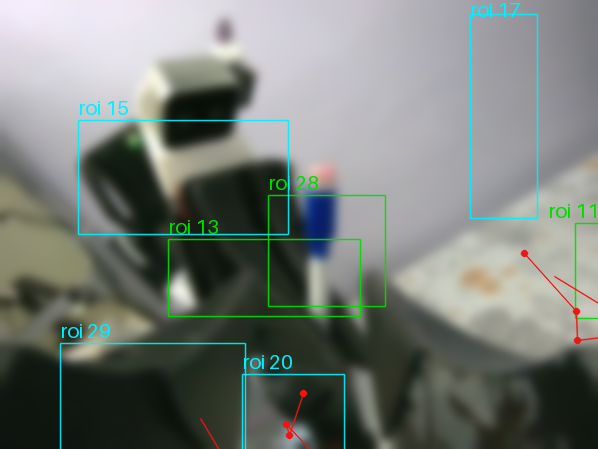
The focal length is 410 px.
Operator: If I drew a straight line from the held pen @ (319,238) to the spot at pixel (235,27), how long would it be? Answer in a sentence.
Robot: The Euclidean distance from the held pen @ (319,238) to the spot at pixel (235,27) measures 0.575 m.
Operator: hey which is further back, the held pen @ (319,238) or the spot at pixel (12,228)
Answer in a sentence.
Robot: Between the held pen @ (319,238) and the spot at pixel (12,228), the greater distance from the camera belongs to the spot at pixel (12,228).
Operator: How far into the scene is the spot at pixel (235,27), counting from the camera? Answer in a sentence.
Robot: The depth at the spot at pixel (235,27) is 0.638 m.
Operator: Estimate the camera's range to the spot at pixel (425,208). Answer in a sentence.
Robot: The spot at pixel (425,208) appears at a camera distance of 0.757 m.
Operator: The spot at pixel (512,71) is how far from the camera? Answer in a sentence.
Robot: In camera coordinates, the spot at pixel (512,71) has a depth of 0.682 m.
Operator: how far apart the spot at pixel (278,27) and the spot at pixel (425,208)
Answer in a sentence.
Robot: Going straight from the spot at pixel (278,27) to the spot at pixel (425,208) covers 0.406 m.
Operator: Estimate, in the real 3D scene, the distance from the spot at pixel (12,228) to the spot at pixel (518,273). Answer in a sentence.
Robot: The vector from the spot at pixel (12,228) to the spot at pixel (518,273) has a length of 0.844 m.
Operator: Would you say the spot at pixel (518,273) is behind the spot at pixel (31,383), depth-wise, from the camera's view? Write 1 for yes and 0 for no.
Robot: 1
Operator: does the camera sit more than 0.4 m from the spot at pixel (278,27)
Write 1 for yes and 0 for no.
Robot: 1
